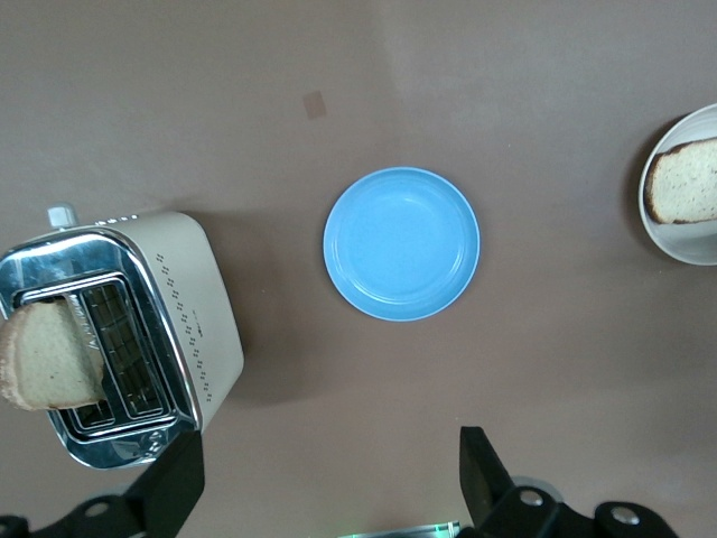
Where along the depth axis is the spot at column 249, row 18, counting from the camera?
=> 51.4 centimetres
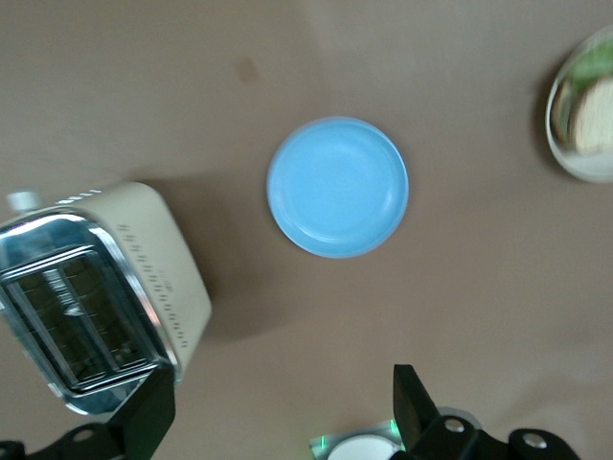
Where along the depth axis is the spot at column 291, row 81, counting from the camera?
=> 50.5 centimetres
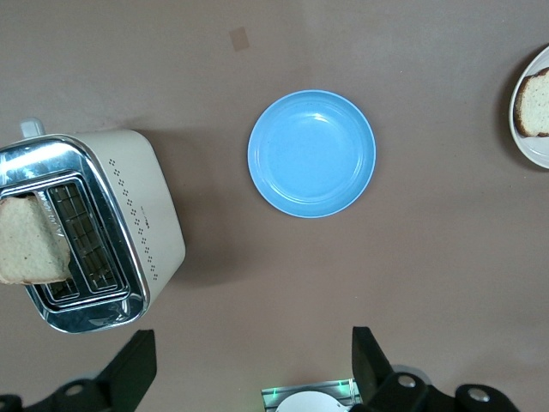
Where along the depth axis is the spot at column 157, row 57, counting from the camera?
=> 50.4 centimetres
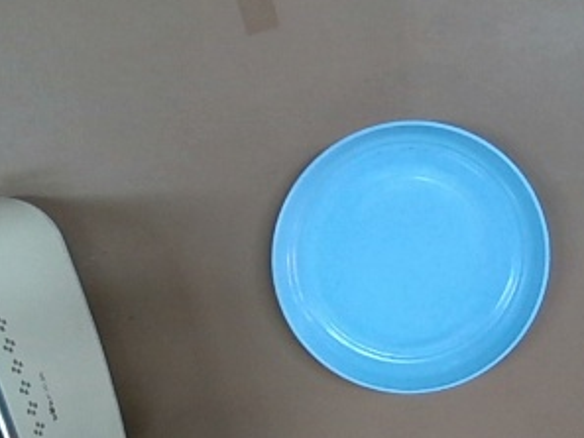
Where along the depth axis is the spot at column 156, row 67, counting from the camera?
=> 56.2 centimetres
